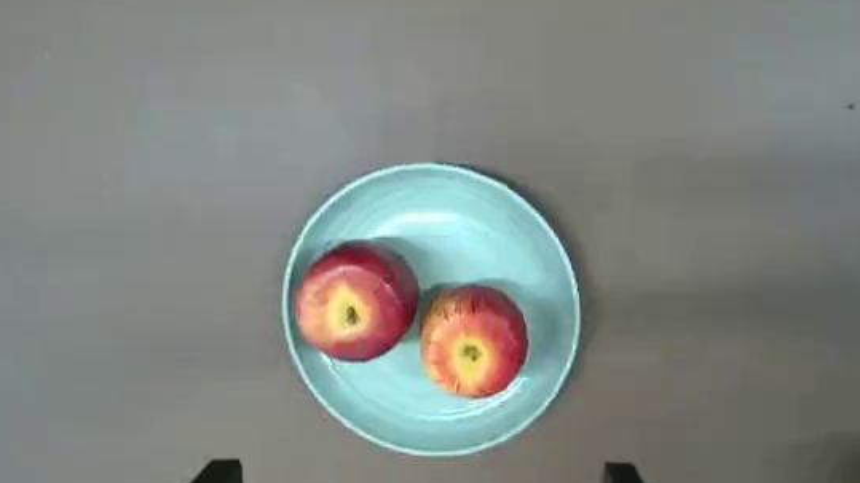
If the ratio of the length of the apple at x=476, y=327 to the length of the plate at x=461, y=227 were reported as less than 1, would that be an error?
No.
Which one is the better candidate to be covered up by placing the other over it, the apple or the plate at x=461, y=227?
The apple.
